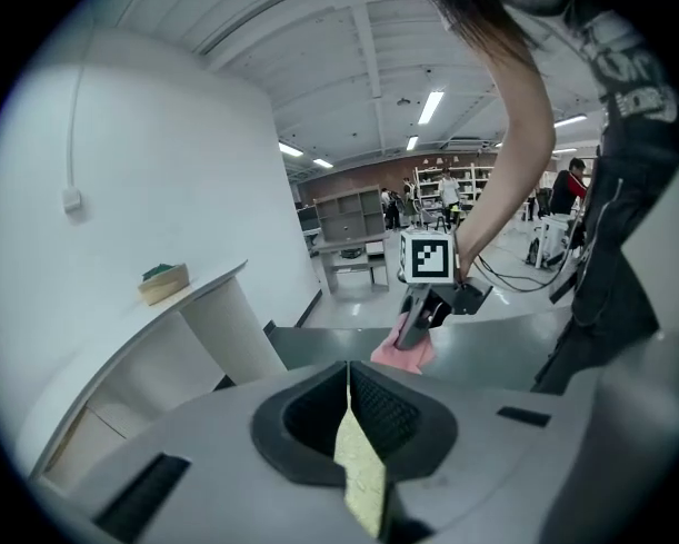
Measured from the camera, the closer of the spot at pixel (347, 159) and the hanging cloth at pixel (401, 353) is the hanging cloth at pixel (401, 353).
